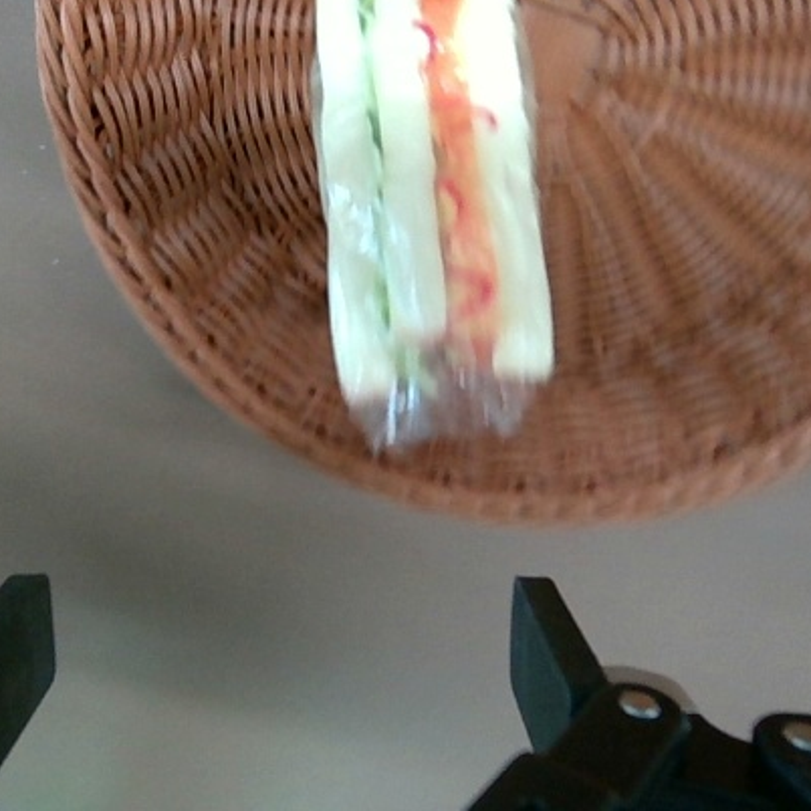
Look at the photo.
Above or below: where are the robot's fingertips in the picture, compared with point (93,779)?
above
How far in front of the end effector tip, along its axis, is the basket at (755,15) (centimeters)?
9.5 cm
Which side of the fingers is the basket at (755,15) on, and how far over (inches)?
5.4 in to the right
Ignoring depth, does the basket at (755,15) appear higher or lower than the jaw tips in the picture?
higher
